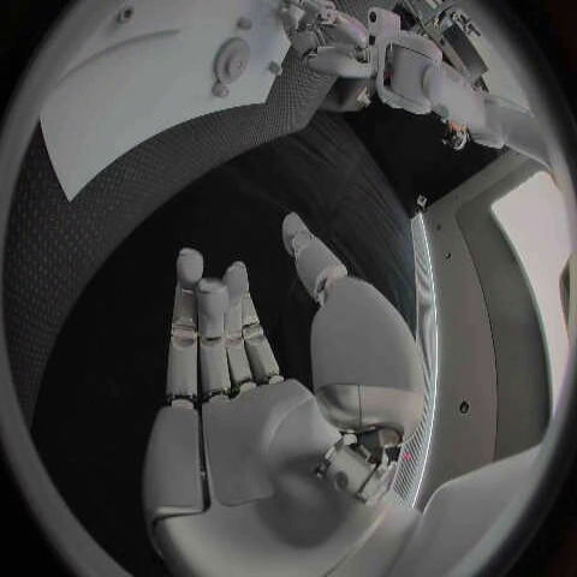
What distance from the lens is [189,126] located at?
0.178m

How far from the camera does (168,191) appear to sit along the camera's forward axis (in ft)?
0.785

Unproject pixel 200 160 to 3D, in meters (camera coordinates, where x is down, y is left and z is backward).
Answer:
(-0.207, 0.170, -0.261)

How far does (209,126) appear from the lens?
0.216m

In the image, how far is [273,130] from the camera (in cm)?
42.1

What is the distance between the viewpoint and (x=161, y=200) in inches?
9.19

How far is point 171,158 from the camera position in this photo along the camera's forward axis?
0.191m

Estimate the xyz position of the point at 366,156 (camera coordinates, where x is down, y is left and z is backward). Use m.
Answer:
(-1.548, -1.202, -1.899)

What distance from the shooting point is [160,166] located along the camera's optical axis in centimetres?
18.2

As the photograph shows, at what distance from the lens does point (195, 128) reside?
0.625 feet

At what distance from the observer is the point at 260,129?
35.9 cm

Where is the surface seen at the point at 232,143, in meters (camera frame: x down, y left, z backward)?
(-0.274, 0.122, -0.313)

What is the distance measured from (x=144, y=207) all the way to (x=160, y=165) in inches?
2.66
